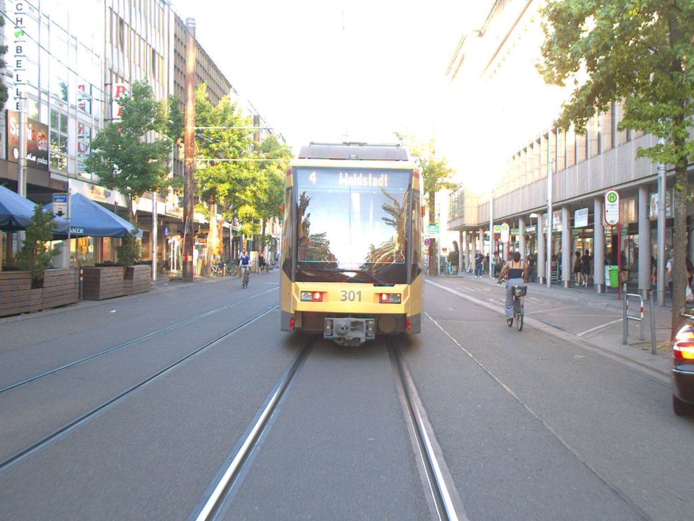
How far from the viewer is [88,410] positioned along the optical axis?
7733 millimetres

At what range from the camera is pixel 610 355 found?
42.2 feet

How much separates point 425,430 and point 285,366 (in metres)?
3.91

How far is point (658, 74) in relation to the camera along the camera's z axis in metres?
13.5

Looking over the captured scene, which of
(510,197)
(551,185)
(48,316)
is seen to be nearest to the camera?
(48,316)

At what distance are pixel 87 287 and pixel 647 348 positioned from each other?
56.0 feet

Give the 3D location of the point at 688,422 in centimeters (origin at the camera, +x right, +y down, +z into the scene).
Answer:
(337, 153, 740)

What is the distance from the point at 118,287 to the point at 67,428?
19.8 metres

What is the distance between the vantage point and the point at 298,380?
937 cm

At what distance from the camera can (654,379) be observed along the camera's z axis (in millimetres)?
10275

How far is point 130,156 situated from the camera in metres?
30.2

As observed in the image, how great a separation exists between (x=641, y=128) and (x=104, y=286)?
17180 millimetres

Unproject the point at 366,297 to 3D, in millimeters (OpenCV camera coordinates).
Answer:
(297, 526, 11289)

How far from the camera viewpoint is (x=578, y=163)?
32878 millimetres

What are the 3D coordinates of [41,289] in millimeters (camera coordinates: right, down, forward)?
(-7771, 702, 19650)

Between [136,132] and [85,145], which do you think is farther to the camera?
[85,145]

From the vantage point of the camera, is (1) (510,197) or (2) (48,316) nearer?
(2) (48,316)

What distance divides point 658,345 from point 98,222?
1901 centimetres

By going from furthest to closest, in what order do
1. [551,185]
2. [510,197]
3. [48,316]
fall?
[510,197] → [551,185] → [48,316]

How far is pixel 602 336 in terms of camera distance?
15.5 meters

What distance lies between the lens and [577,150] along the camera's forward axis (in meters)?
32.9

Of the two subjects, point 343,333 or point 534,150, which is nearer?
point 343,333

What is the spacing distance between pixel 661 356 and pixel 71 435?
952 cm
